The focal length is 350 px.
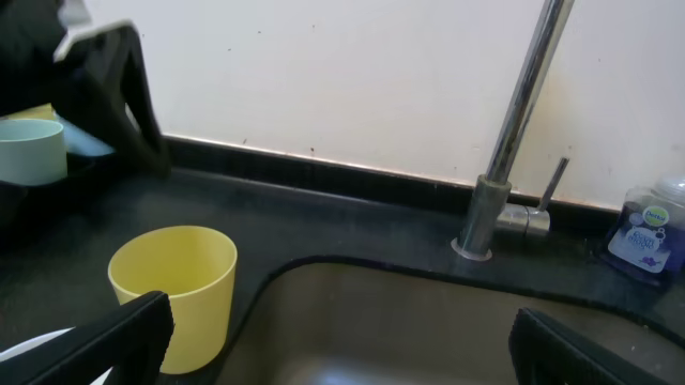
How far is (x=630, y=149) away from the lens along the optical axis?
463 mm

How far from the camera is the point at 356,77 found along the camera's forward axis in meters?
0.460

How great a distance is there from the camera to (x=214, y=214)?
42.4 cm

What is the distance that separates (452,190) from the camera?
0.492m

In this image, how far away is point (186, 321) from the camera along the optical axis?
0.214m

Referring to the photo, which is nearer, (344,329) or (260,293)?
(260,293)

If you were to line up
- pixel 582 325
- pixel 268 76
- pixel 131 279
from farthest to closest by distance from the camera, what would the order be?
1. pixel 268 76
2. pixel 582 325
3. pixel 131 279

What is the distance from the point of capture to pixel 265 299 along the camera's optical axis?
1.078ft

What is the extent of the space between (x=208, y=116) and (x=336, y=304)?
1.045 feet

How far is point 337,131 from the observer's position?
19.37 inches

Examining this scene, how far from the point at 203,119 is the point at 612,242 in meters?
0.577

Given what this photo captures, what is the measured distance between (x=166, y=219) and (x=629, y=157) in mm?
597

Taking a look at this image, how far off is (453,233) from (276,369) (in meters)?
0.269

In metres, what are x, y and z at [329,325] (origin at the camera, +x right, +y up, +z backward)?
(-0.014, -0.152, -0.409)

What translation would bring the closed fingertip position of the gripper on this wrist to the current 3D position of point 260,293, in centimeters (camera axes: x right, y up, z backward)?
(-7.3, -5.4, -22.1)

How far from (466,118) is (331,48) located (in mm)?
200

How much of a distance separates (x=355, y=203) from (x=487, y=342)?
23.5 cm

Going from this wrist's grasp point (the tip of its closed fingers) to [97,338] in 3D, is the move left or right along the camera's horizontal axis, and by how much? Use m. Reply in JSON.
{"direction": "left", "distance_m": 0.049}

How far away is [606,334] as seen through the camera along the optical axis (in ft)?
1.240

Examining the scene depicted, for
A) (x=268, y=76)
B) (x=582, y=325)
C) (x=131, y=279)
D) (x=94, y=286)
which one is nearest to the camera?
(x=131, y=279)

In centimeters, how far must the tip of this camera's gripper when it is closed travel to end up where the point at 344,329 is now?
33.9

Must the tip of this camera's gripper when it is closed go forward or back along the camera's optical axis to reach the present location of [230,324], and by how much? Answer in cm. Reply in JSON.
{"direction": "forward", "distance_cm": 18.4}

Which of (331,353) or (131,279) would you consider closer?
(131,279)

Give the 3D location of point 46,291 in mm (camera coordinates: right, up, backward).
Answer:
(-243, -79, -287)

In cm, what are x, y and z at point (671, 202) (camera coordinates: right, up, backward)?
(38.1, -0.8, -40.1)

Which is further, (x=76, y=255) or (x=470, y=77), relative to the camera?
(x=470, y=77)

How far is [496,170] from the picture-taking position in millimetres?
381
